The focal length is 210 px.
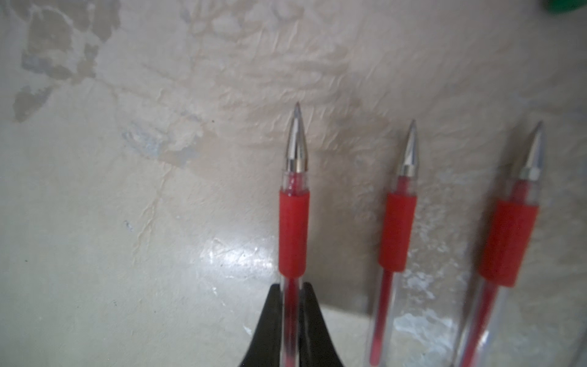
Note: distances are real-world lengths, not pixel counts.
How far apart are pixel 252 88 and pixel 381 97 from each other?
2.11 inches

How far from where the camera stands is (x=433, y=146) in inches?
3.20

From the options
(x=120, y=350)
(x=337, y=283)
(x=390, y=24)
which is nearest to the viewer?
(x=390, y=24)

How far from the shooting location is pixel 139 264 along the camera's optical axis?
0.121 meters

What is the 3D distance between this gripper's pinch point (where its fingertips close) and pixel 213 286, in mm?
47

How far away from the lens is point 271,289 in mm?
89

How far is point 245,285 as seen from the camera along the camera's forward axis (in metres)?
0.110

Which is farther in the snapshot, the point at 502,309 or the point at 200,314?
the point at 200,314

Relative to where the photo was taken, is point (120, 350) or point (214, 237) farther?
point (120, 350)

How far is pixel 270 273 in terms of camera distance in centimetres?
10.6

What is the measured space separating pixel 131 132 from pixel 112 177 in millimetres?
28

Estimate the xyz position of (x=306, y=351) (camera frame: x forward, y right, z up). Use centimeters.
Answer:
(6.4, 0.5, -4.9)

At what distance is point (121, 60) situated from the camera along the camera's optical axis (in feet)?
0.330

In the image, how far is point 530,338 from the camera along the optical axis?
87 mm

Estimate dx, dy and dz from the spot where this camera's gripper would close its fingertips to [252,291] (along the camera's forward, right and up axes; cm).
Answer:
(1.4, -2.0, -0.4)

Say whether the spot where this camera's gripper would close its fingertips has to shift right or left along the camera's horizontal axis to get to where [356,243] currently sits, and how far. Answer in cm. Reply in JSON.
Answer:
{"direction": "right", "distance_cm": 3.0}

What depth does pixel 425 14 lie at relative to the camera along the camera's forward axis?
0.074 m

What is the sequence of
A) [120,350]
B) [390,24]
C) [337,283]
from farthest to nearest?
1. [120,350]
2. [337,283]
3. [390,24]

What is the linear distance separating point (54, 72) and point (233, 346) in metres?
0.170

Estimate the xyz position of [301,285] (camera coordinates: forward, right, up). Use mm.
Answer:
(86, 5, -40)

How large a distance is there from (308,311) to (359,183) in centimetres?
5.1

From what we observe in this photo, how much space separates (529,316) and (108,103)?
21.4cm

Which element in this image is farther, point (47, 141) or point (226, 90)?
point (47, 141)

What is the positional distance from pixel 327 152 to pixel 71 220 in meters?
0.158

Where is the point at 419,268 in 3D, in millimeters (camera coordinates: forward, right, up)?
(91, 57, -35)

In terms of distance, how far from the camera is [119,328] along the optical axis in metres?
0.134

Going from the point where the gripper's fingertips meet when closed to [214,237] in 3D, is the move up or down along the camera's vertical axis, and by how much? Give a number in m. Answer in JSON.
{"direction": "up", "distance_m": 0.023}
